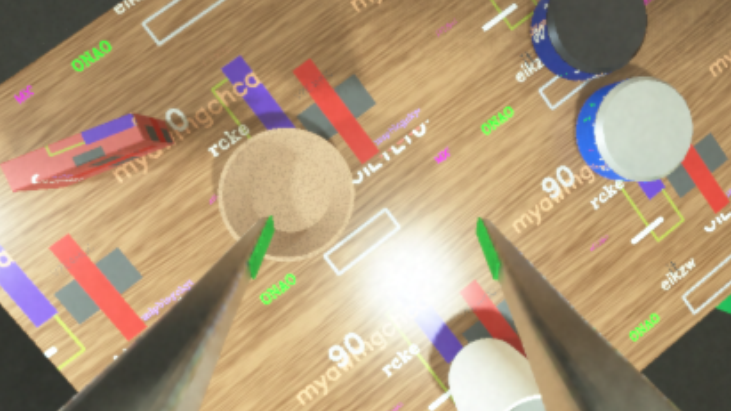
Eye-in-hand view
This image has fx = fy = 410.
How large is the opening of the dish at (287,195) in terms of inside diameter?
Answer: about 9 centimetres
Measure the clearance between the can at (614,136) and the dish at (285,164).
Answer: about 20 centimetres
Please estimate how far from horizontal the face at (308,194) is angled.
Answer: about 0 degrees
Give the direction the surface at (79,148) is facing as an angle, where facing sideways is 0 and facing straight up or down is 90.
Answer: about 90 degrees
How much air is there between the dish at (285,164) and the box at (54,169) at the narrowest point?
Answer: about 5 centimetres
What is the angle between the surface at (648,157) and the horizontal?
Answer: about 0 degrees
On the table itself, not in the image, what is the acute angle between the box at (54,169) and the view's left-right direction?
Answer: about 23 degrees
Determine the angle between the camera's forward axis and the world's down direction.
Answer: about 7 degrees
